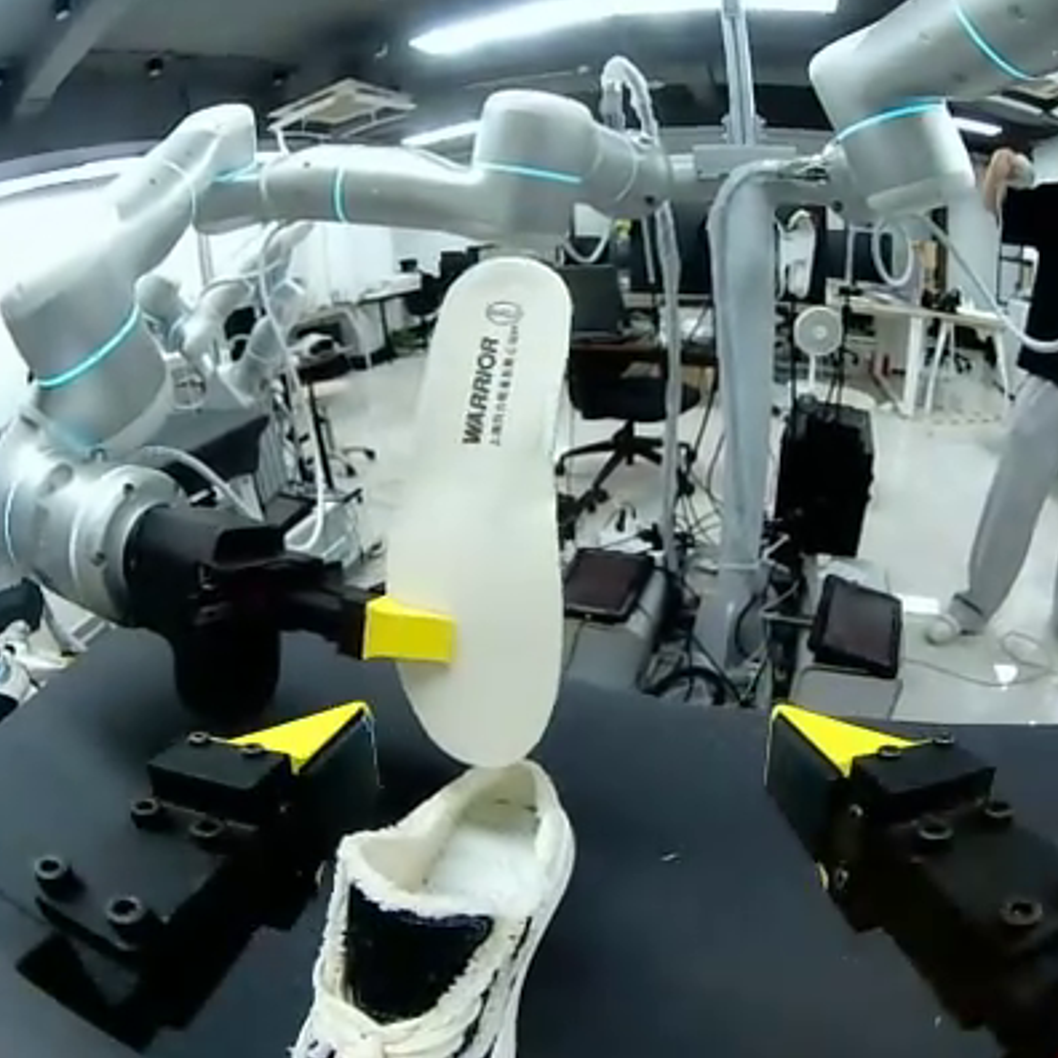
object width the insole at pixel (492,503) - 7.4 centimeters
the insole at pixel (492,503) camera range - 24.9 centimeters
